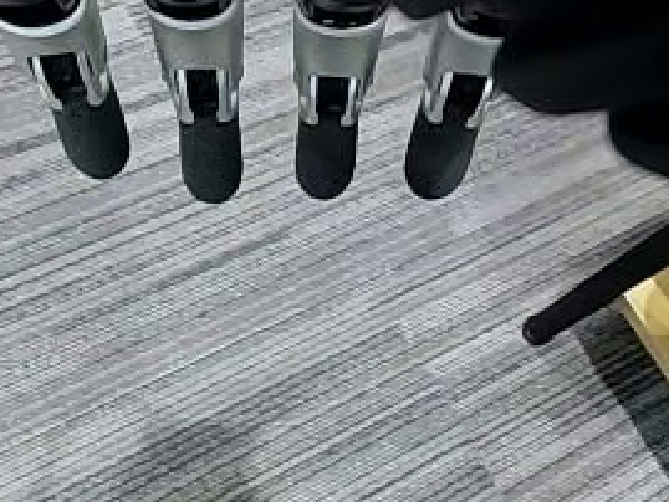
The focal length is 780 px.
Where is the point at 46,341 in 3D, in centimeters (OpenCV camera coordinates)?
(-22.4, 7.0, 58.2)

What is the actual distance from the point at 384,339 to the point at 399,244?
0.298 feet

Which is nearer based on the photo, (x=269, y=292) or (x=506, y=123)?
(x=269, y=292)

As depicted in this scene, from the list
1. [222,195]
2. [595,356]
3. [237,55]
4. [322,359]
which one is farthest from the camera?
[595,356]

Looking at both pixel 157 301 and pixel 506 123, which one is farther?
pixel 506 123

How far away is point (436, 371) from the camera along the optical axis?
653 millimetres

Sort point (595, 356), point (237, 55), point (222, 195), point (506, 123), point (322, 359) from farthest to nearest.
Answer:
1. point (506, 123)
2. point (595, 356)
3. point (322, 359)
4. point (222, 195)
5. point (237, 55)

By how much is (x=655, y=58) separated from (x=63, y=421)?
0.563 metres

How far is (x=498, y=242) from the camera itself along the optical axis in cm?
72.3

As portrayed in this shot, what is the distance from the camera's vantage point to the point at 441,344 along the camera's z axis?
66.4 cm

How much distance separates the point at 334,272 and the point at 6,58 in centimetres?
34.1

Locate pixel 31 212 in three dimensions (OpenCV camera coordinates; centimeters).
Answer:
(-24.9, -3.2, 62.4)

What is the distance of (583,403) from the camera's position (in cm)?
67.2

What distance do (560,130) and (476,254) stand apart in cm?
17.1

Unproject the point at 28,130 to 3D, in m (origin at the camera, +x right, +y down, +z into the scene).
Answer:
(-0.260, -0.102, 0.654)

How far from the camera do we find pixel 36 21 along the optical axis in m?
0.124

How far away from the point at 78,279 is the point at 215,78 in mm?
488

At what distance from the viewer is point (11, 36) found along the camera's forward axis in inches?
5.12

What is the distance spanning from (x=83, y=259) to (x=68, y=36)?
514mm

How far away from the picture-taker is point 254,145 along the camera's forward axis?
0.705 m

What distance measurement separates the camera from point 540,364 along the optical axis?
0.679 meters

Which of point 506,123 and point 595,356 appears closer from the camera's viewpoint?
point 595,356

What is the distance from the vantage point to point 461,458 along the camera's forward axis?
2.047 ft
